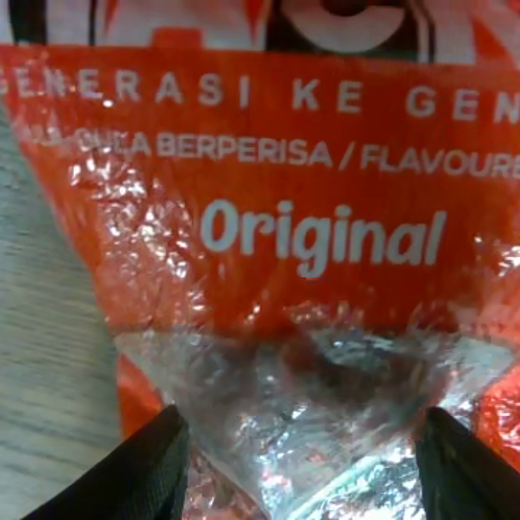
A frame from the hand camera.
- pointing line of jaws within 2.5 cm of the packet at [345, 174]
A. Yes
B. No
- B
